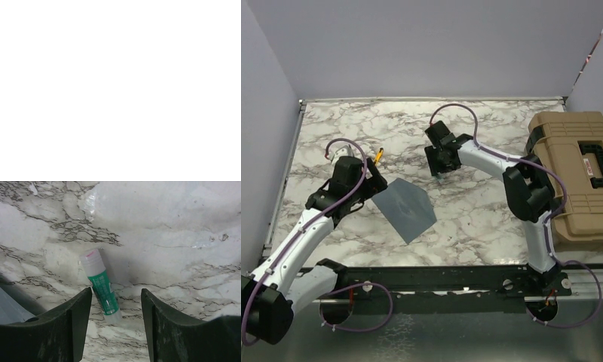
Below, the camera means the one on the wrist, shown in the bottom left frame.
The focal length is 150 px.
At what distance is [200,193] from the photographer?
13.1 cm

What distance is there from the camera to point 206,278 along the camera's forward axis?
0.533ft

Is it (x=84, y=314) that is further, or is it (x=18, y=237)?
(x=18, y=237)

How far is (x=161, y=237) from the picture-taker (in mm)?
146

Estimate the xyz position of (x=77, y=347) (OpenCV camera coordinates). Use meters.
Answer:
(-0.031, 0.053, 0.105)

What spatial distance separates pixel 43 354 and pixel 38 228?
12.1 cm

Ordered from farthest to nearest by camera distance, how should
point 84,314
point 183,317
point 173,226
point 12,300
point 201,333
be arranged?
point 12,300, point 173,226, point 84,314, point 183,317, point 201,333

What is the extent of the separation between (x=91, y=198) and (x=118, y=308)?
0.115 metres

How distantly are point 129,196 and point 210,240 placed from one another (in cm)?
9.1

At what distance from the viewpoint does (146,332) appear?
4.68 inches

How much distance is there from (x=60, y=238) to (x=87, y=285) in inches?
2.23

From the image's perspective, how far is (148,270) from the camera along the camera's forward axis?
15.9cm

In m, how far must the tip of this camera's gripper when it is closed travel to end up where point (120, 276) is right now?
0.020

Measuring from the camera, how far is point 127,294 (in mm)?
170

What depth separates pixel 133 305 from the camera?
17.6 cm

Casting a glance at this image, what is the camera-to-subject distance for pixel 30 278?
163mm

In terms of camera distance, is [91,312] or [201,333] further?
[91,312]

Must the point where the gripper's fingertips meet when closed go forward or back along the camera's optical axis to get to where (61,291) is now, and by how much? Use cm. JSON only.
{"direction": "forward", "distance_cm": 1.9}

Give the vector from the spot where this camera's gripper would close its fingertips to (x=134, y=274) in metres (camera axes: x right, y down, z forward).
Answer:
(0.020, -0.018, 0.011)

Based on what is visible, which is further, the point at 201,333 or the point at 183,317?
the point at 183,317

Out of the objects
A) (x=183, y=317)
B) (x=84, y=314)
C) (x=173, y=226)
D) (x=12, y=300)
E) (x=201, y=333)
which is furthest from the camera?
(x=12, y=300)

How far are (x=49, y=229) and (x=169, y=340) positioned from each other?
140mm

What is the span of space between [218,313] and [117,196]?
0.582ft

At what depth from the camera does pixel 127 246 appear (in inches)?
5.88

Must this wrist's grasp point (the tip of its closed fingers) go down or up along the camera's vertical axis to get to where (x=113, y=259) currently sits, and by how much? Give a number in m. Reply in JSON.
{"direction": "up", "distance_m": 0.033}

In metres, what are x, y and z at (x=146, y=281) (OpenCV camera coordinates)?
(0.027, 0.010, 0.164)

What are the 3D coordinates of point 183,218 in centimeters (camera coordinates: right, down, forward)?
(5.9, -5.1, 13.9)
